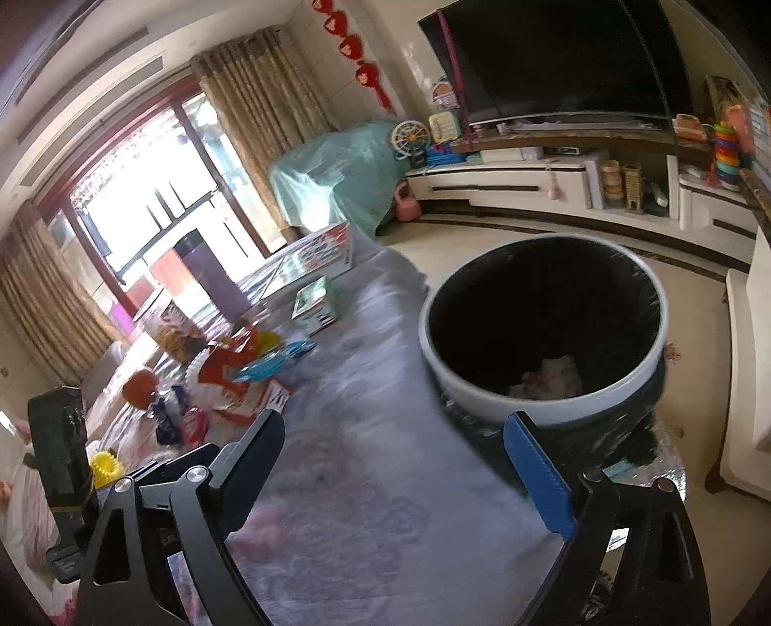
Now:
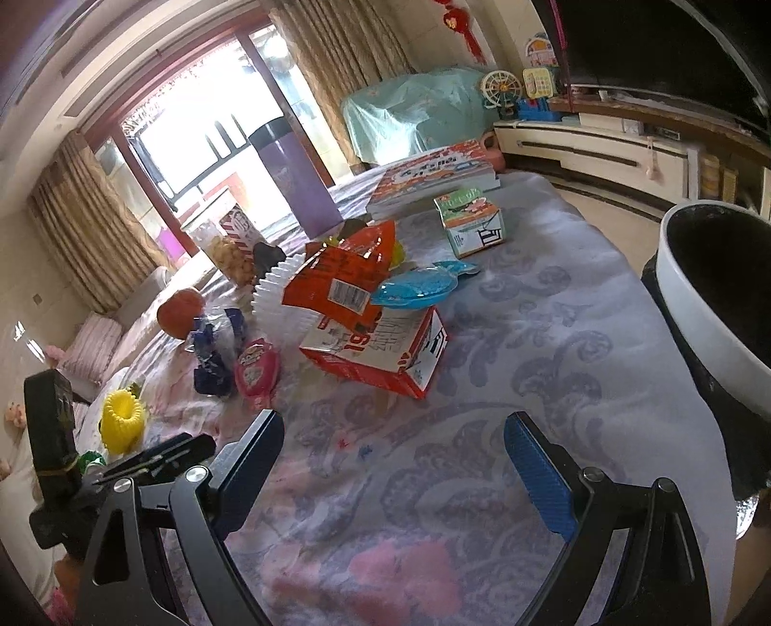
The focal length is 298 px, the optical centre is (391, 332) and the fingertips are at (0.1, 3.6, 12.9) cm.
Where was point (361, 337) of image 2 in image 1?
[240, 399]
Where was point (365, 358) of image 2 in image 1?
[245, 411]
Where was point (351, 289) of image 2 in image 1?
[233, 370]
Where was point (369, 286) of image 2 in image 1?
[242, 368]
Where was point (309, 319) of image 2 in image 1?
[217, 389]
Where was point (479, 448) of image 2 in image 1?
[296, 455]
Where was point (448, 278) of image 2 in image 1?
[279, 359]
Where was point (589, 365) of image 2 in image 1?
[354, 402]
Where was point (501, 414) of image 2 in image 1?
[309, 436]
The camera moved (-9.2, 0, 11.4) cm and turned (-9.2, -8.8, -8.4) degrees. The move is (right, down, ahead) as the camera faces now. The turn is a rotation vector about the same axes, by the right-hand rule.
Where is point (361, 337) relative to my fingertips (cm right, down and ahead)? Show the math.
In image 1: (240, 399)
Lens distortion: too large to triangulate
Estimated depth ≈ 16.7 cm
Right of the camera = (x − centre x) × depth ÷ focal length = (361 − 391) × 16.7 ÷ 298 = -1.7 cm
Down from the camera = (y − centre y) × depth ÷ focal length = (337 − 332) × 16.7 ÷ 298 = 0.3 cm
Offset = (right, down, depth) − fingertips = (-1.7, 0.3, 16.7) − (0.1, 3.6, 12.9) = (-1.8, -3.3, 3.8) cm
Between the fingers? no
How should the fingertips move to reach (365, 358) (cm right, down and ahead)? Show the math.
In image 1: (245, 411)
Lens distortion: too large to triangulate
Estimated depth ≈ 15.5 cm
Right of the camera = (x − centre x) × depth ÷ focal length = (365 − 391) × 15.5 ÷ 298 = -1.4 cm
Down from the camera = (y − centre y) × depth ÷ focal length = (358 − 332) × 15.5 ÷ 298 = 1.4 cm
Offset = (right, down, depth) − fingertips = (-1.4, 1.4, 15.5) − (0.1, 3.6, 12.9) = (-1.5, -2.2, 2.6) cm
Between the fingers? no
